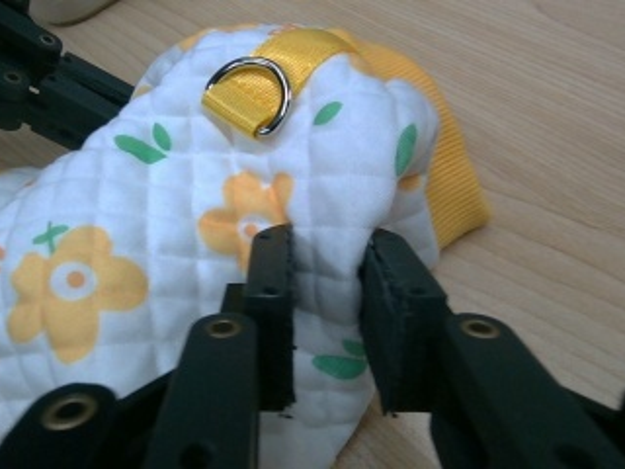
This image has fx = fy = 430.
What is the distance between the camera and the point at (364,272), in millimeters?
about 89 millimeters
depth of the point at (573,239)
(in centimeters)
about 13.9 centimeters
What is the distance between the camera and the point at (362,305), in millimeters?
about 90 millimeters
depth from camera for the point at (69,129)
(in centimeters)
about 14.5 centimeters
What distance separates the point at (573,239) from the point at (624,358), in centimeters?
about 3.8 centimeters
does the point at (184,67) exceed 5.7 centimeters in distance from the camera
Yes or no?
yes
